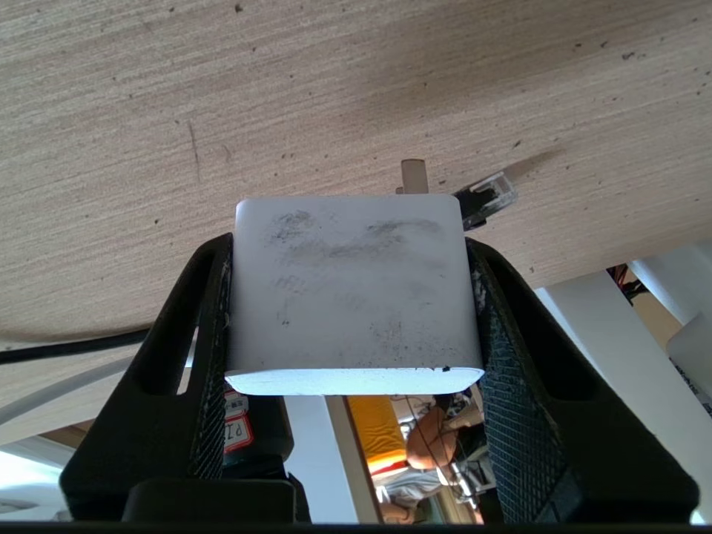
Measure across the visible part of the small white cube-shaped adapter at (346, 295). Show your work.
Physical span ≈ 5.5 cm
Edges: (231, 297), (472, 293)
Span in pixels = √((472 - 231)² + (297 - 293)²) = 241 px
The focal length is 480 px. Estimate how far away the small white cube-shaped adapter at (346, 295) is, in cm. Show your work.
Depth = focal length × physical span / span in pixels = 480 × 5.5 / 241 = 11.0 cm
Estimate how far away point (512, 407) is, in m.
0.09
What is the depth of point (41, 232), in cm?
16.7
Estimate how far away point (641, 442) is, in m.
0.07
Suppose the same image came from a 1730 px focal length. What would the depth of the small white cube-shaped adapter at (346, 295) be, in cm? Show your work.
Depth = focal length × physical span / span in pixels = 1730 × 5.5 / 241 = 39.5 cm
